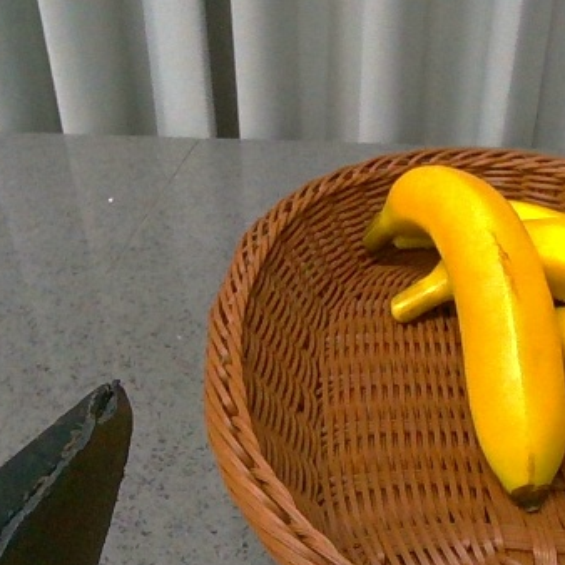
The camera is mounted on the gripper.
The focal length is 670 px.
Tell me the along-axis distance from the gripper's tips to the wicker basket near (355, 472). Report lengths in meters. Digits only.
0.115

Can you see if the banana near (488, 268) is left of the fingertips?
no

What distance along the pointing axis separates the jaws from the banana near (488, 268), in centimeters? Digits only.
16.6

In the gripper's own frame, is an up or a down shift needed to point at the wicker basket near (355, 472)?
down

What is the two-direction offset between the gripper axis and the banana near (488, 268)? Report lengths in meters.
0.061 to the right, 0.081 down

